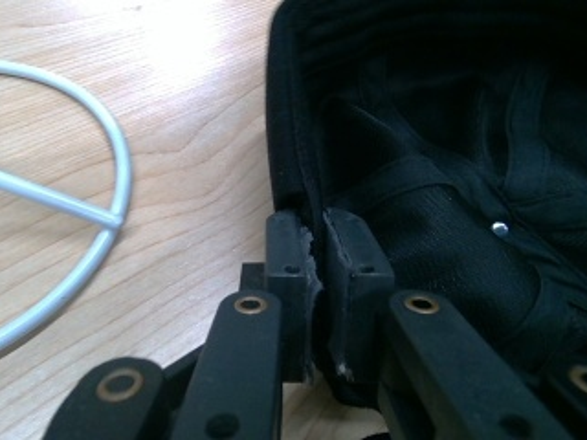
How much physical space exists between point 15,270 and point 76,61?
0.341ft

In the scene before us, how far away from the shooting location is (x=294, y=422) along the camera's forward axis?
11.3 cm

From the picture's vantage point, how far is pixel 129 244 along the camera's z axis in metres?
0.132

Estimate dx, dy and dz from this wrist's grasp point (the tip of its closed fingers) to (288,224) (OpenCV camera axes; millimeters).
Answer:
(-4, -5, -22)

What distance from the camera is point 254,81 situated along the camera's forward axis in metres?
0.187

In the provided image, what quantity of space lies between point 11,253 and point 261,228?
8.3cm

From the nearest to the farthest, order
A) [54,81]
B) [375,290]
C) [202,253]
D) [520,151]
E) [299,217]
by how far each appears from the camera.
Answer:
[375,290], [299,217], [202,253], [54,81], [520,151]

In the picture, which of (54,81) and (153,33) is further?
(153,33)

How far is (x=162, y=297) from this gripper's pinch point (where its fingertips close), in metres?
0.050

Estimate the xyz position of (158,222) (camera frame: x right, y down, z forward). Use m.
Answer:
(-0.048, 0.001, 0.139)

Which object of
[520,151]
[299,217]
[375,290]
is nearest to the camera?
[375,290]

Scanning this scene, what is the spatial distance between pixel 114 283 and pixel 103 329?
1.5 centimetres

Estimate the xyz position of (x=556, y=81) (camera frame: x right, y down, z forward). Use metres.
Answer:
(0.119, -0.063, 0.187)

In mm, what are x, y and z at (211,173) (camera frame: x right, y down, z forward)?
(-32, -18, 154)

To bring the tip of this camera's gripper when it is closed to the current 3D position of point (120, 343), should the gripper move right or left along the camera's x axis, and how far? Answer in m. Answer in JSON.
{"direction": "left", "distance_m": 0.055}

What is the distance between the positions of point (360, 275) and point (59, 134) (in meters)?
0.137

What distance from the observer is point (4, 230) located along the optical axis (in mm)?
127

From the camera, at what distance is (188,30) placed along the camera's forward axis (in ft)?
0.654

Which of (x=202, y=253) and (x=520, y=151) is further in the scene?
(x=520, y=151)

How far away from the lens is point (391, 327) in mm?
70

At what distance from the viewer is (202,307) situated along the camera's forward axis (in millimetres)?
126

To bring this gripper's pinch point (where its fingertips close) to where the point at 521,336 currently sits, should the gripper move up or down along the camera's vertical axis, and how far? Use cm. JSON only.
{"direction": "down", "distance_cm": 2.4}

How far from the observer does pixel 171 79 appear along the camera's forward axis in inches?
7.01

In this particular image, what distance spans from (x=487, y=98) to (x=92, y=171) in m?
0.174

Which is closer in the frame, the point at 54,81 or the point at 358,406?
the point at 358,406

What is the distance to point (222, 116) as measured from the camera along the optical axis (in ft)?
0.563

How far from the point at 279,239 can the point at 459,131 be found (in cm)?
13.3
